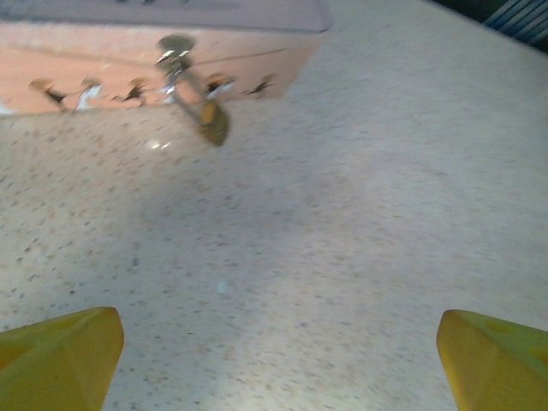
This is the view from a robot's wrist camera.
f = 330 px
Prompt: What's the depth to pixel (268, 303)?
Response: 25.9 cm

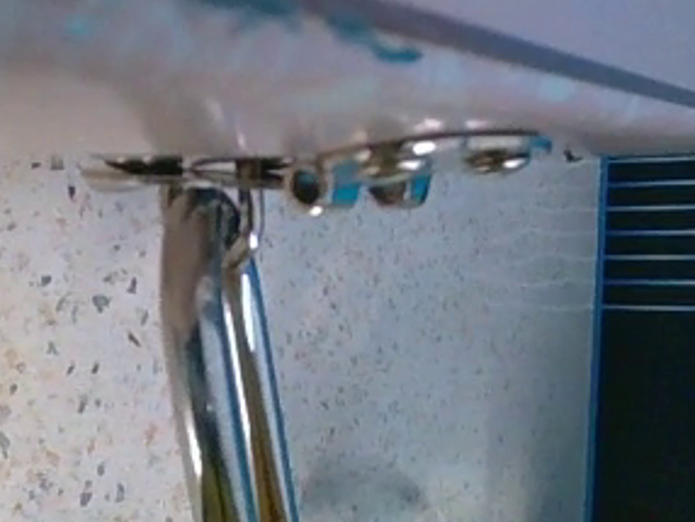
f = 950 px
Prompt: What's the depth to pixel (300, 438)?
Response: 24.0 cm

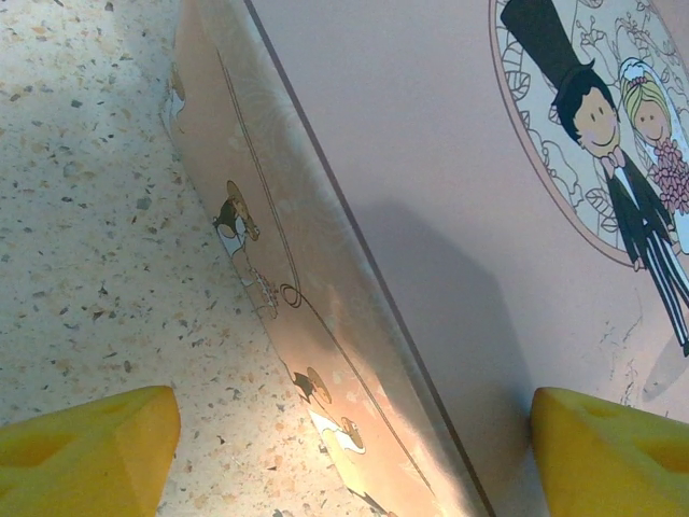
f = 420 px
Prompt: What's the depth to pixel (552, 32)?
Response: 12.4 cm

